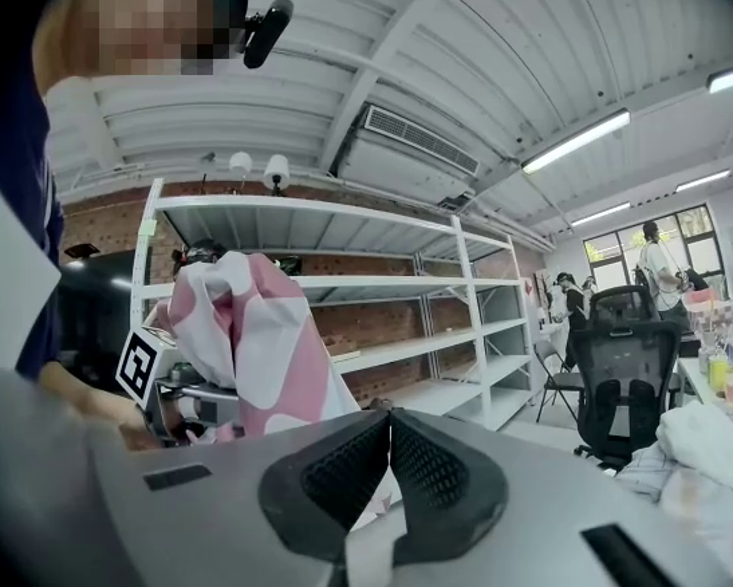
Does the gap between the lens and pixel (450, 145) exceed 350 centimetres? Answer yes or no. No
